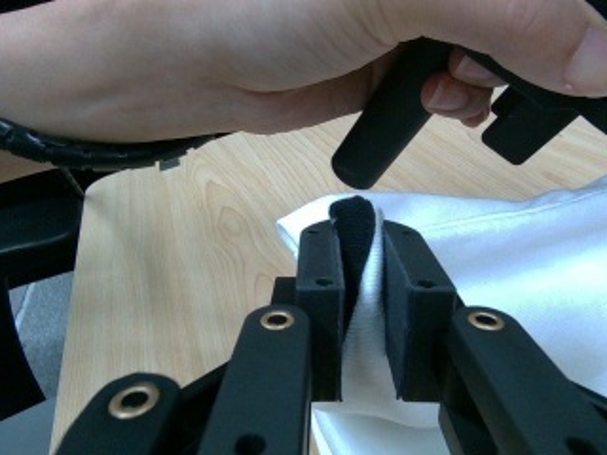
(1) Can you estimate how far the surface at (222, 228) is from the surface at (36, 357) in cm? Don't use digits.
Solution: one hundred eighteen centimetres
(2) From where the camera sits, does the surface at (222, 228) lie nearer than the surface at (532, 114)? (Y/N)
Solution: N
(3) Is the surface at (604, 55) less than 7 centimetres from the camera? (Y/N)
Solution: N
